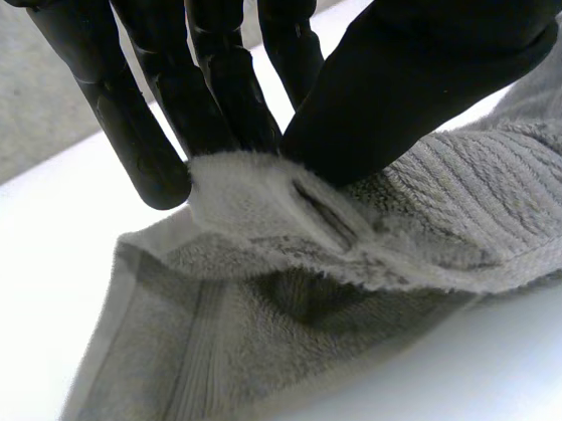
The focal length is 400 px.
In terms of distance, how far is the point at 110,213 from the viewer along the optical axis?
41.4 centimetres

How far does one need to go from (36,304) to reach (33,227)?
0.14 m

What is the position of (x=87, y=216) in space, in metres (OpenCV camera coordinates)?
(-0.209, 0.006, 0.421)

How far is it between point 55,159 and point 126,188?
21.4cm

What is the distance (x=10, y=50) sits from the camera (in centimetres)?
51.9

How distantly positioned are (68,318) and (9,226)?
222 mm

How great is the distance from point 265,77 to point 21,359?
18.37 inches

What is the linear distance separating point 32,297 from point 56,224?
11.2 cm

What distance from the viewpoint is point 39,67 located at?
545mm

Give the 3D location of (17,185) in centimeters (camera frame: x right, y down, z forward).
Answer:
(-37.2, -3.6, 54.4)

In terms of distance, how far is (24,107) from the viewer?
55.0cm

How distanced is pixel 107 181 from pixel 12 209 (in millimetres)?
132

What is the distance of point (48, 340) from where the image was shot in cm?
29.2

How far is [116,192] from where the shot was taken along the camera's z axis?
0.45 m

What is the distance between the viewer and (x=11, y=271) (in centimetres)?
37.8

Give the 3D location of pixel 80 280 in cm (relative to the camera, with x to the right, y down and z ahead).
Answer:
(-17.4, 6.1, 33.8)

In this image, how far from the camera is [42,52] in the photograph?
54.2cm

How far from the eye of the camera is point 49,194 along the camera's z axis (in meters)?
0.49
